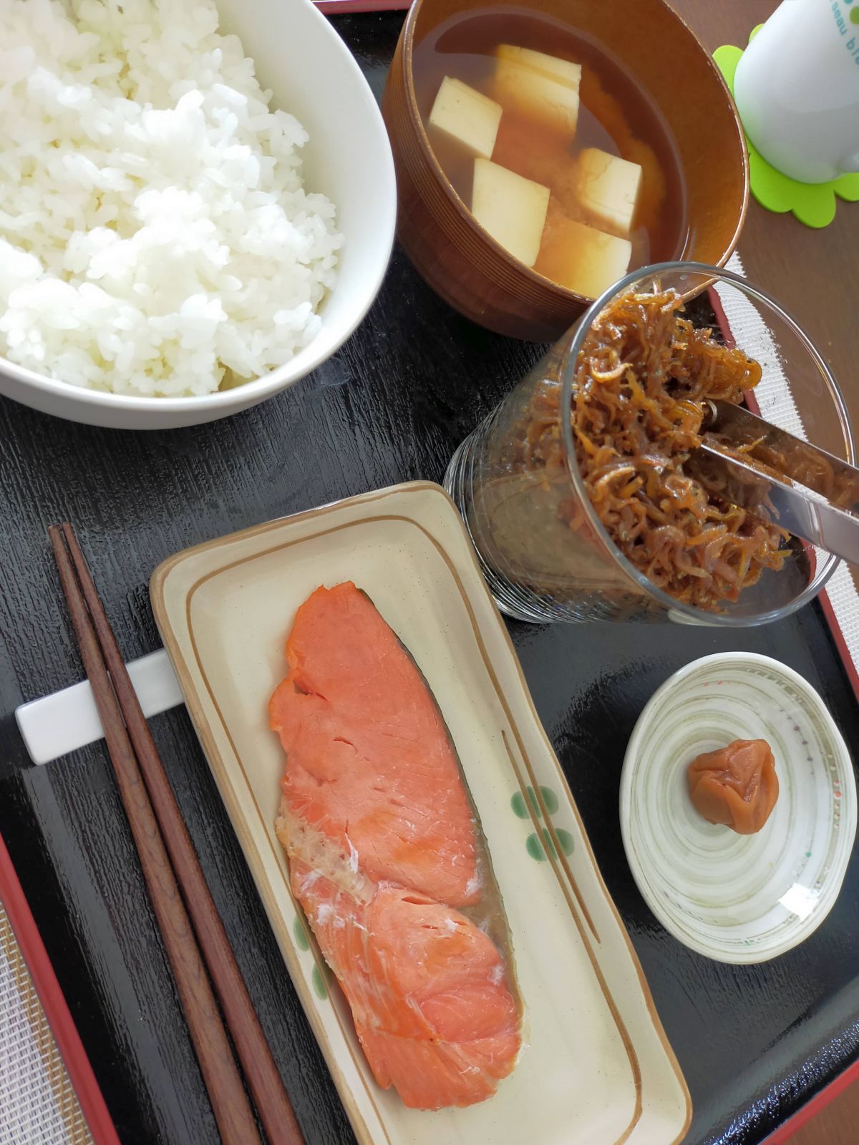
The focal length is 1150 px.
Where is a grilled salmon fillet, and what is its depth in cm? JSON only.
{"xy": [389, 858], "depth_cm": 31.2}
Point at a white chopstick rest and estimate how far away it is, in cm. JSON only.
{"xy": [81, 713], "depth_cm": 29.5}
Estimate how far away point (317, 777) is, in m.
0.311
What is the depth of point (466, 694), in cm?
33.9
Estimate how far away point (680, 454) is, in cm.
29.9
